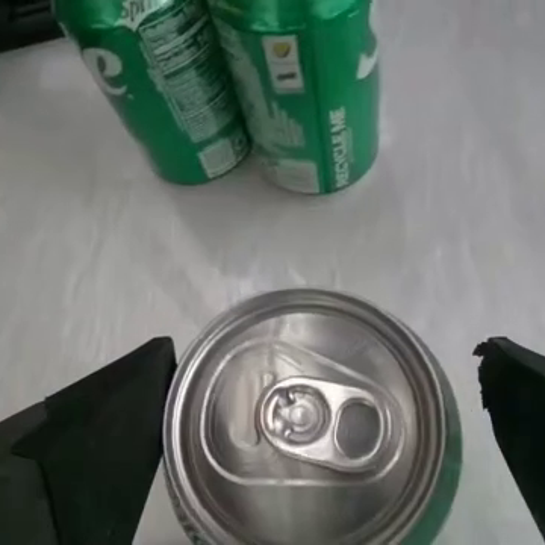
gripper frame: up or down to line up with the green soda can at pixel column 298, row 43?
up
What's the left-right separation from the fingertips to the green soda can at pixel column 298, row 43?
left 0.5 cm
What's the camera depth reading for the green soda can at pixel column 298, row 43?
roughly 17.6 cm
